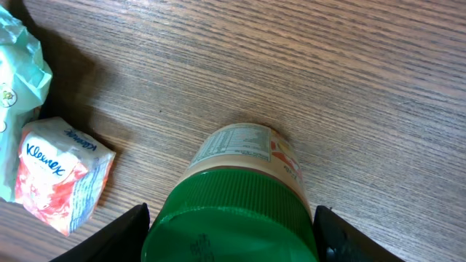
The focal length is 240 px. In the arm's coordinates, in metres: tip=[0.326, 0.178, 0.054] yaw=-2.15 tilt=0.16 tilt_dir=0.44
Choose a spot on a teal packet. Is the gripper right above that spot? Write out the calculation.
Teal packet: at (25, 69)
Spot straight below the gripper: (230, 217)
Offset right in the picture ≈ -0.115 m
Offset up in the picture ≈ 0.052 m
Picture right, in the arm's axes = (cos(yaw), sin(yaw)) = (cos(-2.15), sin(-2.15)) = (-0.547, -0.837)
Picture up, in the arm's axes = (-sin(yaw), cos(yaw)) = (0.837, -0.547)
Move = offset right × picture right + offset up × picture up = -0.115 × (-0.547, -0.837) + 0.052 × (0.837, -0.547) = (0.106, 0.068) m
Target = tip + move = (0.326, 0.178) + (0.106, 0.068) = (0.432, 0.246) m
Length of the move = √(0.106² + 0.068²) = 0.126 m
Lined up (within 0.02 m)? 0.126 ≥ 0.02, so no
